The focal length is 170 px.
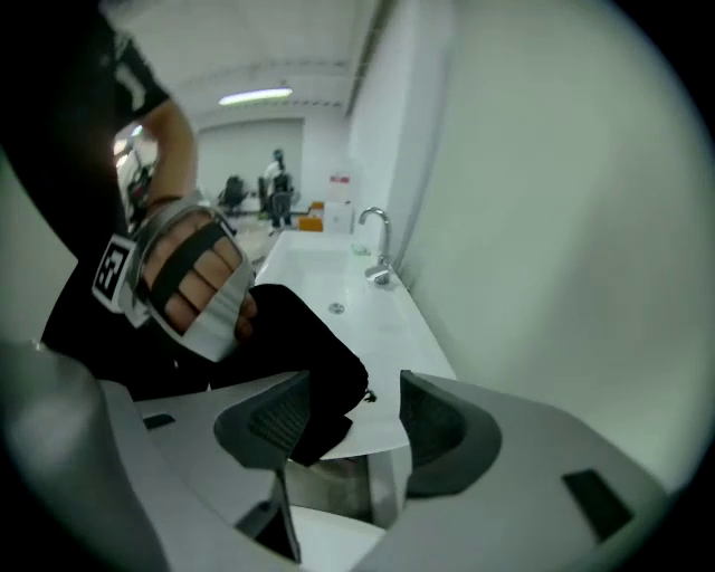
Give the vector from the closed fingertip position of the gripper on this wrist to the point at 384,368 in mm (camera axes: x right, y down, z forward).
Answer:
(74, 135, 264)

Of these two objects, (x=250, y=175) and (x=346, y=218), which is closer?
(x=346, y=218)

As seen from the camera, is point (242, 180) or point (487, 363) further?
point (242, 180)

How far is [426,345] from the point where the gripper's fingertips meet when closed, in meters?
0.35

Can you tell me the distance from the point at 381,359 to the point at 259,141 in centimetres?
503.0

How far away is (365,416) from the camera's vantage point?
0.904 feet

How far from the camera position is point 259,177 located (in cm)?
341.4

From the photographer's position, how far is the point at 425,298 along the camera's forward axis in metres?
0.66

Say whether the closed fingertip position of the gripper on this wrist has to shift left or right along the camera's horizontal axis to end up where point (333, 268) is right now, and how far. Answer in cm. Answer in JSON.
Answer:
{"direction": "left", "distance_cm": 10.9}

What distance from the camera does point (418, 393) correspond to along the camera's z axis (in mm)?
69

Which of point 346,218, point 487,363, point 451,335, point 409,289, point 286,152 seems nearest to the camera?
point 487,363

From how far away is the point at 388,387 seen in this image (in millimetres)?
331

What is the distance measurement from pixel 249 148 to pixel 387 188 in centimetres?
459.5

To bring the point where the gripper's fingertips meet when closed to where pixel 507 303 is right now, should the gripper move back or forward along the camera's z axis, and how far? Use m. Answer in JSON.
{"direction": "forward", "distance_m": 0.207}

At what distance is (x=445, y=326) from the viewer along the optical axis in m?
0.53

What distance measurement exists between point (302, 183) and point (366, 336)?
4259mm

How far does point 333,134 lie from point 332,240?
3852mm

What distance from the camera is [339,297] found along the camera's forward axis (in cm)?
73.1

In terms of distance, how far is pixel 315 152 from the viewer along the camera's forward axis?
10.480 ft

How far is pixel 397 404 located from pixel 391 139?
3.160 feet

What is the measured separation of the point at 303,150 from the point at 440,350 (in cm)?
454.5

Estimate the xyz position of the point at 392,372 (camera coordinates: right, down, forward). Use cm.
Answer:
(8.3, 19.4, 36.0)

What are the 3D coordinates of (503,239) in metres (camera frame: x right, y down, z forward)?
(0.356, -0.117, 0.326)

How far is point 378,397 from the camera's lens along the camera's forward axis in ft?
1.02

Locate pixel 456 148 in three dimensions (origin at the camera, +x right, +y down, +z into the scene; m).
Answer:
(0.349, -0.488, 0.439)

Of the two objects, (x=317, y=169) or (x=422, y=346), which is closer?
(x=422, y=346)

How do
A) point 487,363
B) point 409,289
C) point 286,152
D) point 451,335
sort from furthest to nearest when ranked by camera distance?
point 286,152, point 409,289, point 451,335, point 487,363
